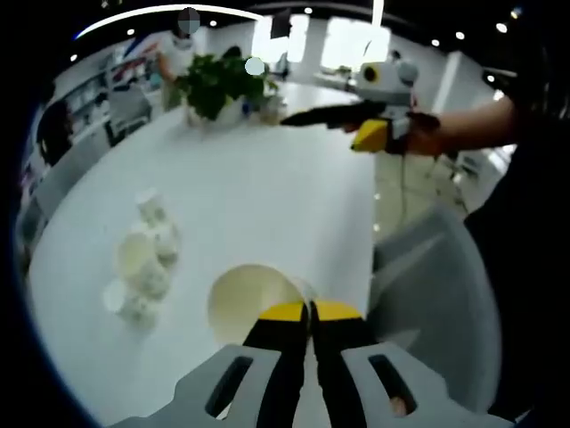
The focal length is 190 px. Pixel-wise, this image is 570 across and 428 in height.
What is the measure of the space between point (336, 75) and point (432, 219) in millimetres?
4029

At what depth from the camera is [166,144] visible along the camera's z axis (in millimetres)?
528

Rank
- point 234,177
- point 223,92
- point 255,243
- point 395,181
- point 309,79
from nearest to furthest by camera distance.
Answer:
point 255,243 → point 234,177 → point 223,92 → point 395,181 → point 309,79

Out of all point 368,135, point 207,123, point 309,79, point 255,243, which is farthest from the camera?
point 309,79

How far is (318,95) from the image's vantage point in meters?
1.174

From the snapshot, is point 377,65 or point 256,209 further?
point 256,209

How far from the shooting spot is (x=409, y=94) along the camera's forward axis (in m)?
0.187

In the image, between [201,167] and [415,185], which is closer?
[201,167]

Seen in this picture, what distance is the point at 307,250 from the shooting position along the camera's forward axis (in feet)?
1.051

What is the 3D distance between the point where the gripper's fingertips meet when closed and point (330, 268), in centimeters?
18.6

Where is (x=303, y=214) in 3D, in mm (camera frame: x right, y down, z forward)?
(-3, -10, 374)

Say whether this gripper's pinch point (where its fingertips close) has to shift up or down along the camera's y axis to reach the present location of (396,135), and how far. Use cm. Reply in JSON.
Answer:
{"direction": "up", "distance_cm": 13.9}

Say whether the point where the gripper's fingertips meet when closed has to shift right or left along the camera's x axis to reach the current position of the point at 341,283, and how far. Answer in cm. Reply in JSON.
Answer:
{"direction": "right", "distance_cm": 6.1}

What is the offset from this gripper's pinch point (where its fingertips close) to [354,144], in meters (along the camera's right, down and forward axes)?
(0.042, -0.110, 0.014)

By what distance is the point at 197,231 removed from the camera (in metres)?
0.314

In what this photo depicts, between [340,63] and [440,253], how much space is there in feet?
16.623

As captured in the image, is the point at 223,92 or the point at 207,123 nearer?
the point at 223,92

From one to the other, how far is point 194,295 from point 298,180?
33.2 cm

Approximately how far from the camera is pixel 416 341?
7.25 inches

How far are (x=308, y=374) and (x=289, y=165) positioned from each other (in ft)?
1.494

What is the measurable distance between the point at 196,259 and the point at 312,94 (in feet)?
4.516

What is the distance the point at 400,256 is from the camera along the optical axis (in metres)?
0.292

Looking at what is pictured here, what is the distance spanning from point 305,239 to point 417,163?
2.758 m

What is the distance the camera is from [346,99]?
1227mm

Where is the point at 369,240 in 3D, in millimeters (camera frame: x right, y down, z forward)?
(124, 40, 351)

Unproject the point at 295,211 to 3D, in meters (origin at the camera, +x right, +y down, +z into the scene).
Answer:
(-0.019, -0.015, 0.376)

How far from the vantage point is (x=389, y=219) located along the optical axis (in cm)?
154.1
